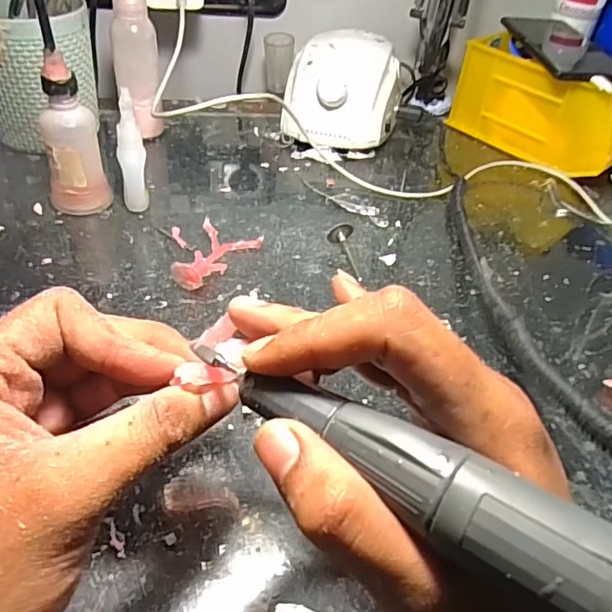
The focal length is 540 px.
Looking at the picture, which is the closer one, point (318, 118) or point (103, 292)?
point (103, 292)

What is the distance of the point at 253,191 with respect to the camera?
0.458 m

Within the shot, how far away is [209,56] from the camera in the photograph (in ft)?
1.916

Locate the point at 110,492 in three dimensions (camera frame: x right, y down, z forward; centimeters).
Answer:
(-5.7, 5.4, 15.9)

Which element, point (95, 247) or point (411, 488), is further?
point (95, 247)

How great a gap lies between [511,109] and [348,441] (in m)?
0.488

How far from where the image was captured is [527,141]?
537 millimetres

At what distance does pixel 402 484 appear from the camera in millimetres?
138

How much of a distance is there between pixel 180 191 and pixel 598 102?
1.213 feet

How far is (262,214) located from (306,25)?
0.266m

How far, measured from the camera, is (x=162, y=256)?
0.379 m

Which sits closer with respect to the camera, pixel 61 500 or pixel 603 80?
pixel 61 500

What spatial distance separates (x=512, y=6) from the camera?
60.3 centimetres

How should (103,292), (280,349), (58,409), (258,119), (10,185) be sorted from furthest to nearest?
(258,119) > (10,185) > (103,292) > (58,409) > (280,349)

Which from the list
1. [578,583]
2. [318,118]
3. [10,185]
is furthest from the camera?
[318,118]

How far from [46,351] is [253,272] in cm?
21.0

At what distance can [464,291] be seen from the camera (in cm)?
38.8

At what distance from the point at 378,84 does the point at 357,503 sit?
44.3cm

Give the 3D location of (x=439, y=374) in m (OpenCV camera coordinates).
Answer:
(0.036, 0.018, 0.145)

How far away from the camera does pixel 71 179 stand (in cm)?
38.9

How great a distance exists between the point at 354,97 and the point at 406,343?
0.404 metres

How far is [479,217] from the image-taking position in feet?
1.507

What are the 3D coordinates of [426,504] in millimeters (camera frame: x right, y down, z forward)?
(29, 49, 132)
